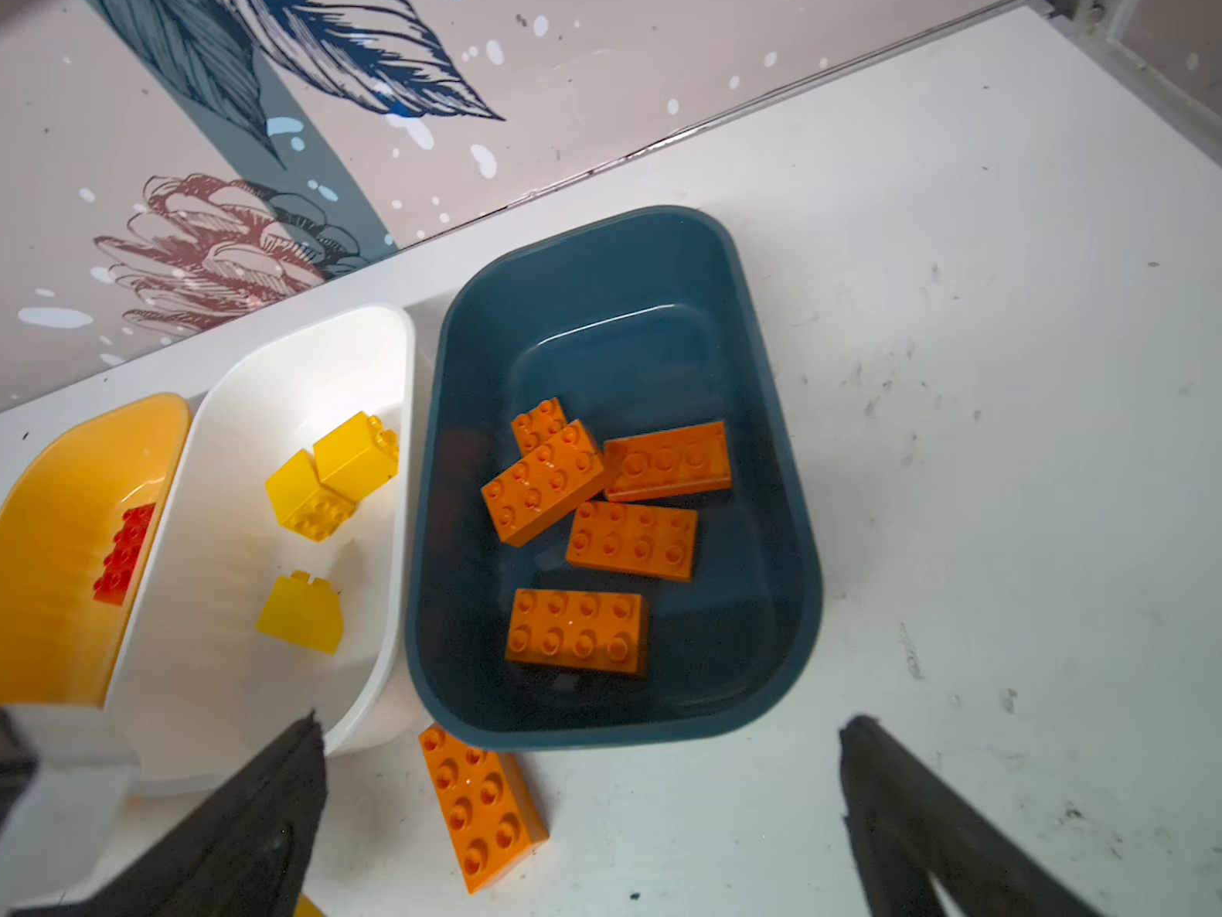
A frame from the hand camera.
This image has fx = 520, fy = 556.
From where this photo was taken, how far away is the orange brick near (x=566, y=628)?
23.9 cm
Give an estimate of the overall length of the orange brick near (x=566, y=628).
6.4 cm
